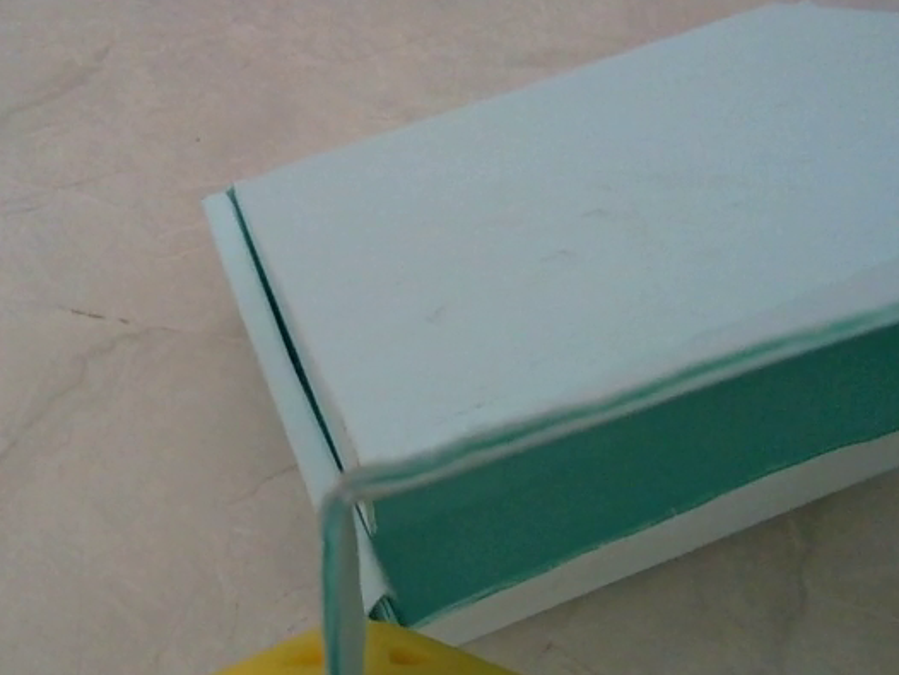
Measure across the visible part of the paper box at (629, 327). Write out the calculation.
Physical size ≈ 10.1 cm
Edge pixels: (546, 81), (703, 542)
Size in the image = √((703 - 546)² + (542 - 81)²) = 487 px
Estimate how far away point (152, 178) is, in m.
0.216
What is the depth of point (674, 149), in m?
0.117
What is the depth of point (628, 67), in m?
0.138
